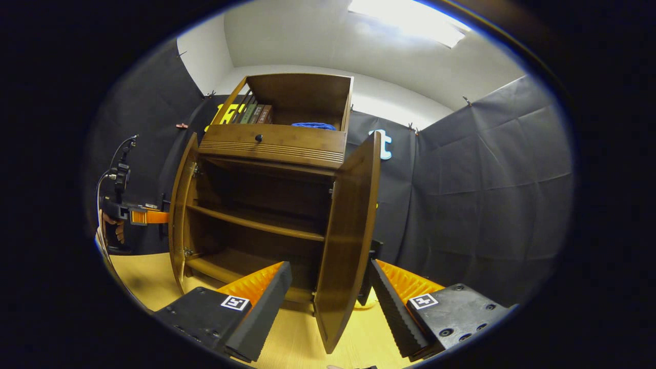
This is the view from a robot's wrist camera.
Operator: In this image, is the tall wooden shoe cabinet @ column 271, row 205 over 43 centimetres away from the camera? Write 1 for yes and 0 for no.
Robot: 1
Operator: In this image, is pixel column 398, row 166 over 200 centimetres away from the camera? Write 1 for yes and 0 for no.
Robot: 0
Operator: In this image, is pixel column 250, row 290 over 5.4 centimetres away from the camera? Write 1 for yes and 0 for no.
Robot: 1
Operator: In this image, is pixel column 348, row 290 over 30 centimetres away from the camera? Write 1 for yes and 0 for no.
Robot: 0
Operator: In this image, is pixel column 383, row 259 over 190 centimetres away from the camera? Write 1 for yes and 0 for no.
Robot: 0
